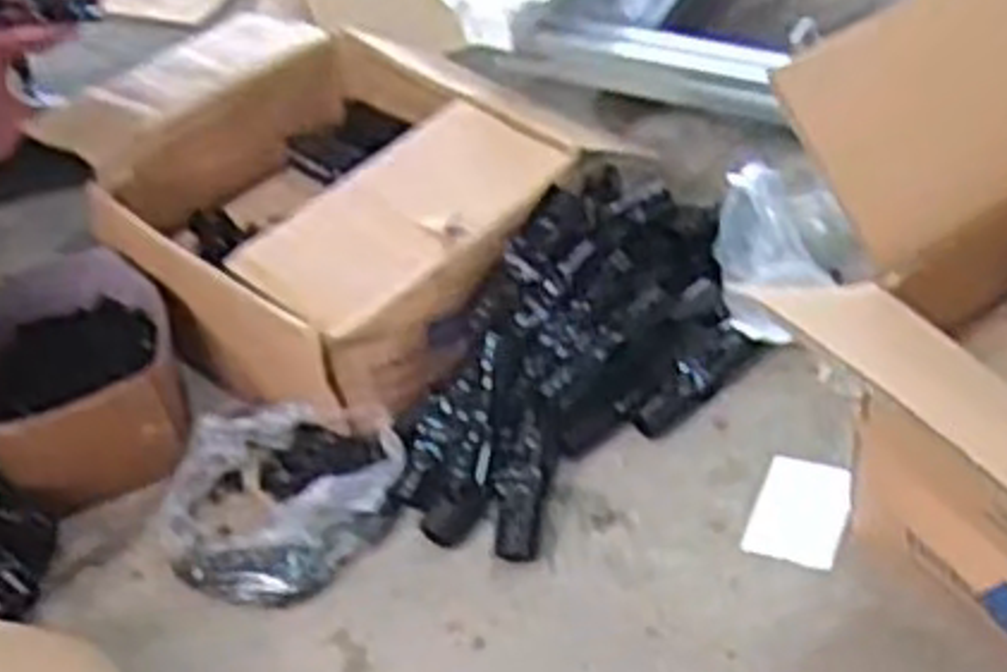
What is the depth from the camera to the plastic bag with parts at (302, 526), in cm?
106.6
